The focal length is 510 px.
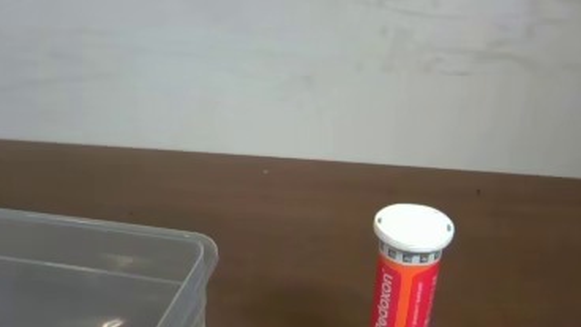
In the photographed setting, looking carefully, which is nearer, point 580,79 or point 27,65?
point 580,79

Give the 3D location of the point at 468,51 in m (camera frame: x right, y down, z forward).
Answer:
(0.184, -0.115, 0.547)

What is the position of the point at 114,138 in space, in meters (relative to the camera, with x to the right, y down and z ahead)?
(-0.224, -0.031, 0.651)

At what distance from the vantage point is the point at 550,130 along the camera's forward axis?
22.31 inches

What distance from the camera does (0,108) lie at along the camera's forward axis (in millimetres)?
658

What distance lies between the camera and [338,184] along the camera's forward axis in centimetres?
56.7

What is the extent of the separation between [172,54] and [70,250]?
1.143 feet

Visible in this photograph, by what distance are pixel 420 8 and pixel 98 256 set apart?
0.406 m

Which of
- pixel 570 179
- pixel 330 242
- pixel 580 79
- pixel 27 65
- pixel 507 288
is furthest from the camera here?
pixel 27 65

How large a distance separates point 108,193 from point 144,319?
0.877 feet

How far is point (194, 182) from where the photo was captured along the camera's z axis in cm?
56.7

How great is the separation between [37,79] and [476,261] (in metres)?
0.545

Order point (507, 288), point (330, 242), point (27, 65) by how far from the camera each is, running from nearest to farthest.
point (507, 288)
point (330, 242)
point (27, 65)

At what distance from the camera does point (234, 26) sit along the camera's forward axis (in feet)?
1.882

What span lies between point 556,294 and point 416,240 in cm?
24.7

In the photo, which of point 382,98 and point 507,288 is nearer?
point 507,288

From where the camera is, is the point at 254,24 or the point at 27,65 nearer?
the point at 254,24

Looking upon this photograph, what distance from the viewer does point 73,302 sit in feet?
1.023

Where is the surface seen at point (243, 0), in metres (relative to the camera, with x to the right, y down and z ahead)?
(-0.050, -0.172, 0.562)

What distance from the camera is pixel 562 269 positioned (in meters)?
0.424

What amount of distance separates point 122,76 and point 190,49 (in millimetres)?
93

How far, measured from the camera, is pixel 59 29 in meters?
0.604

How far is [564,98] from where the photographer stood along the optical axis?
1.808 feet
